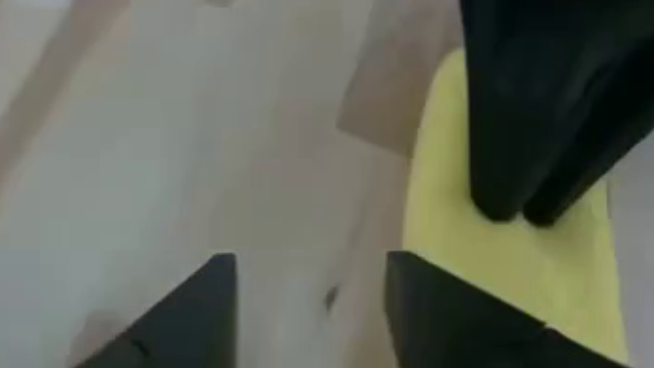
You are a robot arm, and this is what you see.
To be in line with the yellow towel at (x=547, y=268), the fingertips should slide 3 inches right.
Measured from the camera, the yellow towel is 8 inches away.
